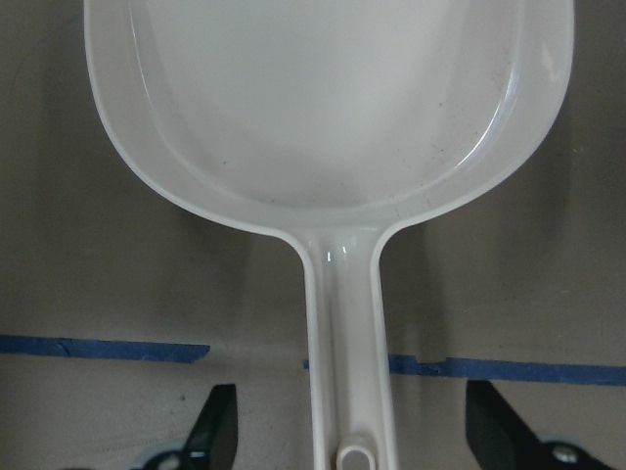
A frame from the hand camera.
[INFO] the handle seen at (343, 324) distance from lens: 0.173 metres.
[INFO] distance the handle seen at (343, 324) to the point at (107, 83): 0.163 metres.
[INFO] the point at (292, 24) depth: 0.246 metres.
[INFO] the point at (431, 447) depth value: 0.239 metres.
